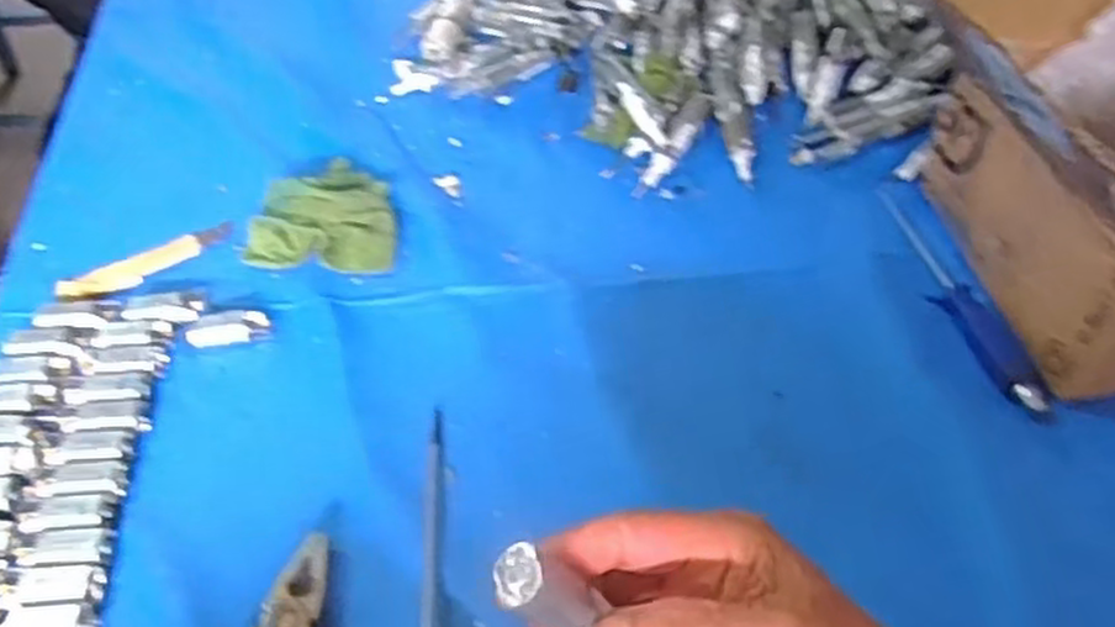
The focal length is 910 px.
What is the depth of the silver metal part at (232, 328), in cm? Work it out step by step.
Edge pixels: (184, 334), (271, 323)
Real size ~ 5.4 cm
Apparent size = sqrt((271 - 184)**2 + (334 - 323)**2) = 88 px
Distance = focal length * real size / apparent size = 910 * 5.4 / 88 = 55.8 cm
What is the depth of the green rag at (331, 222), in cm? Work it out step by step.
Edge pixels: (247, 229), (399, 229)
Real size ~ 10.2 cm
Apparent size = 399 - 247 = 152 px
Distance = focal length * real size / apparent size = 910 * 10.2 / 152 = 61.1 cm
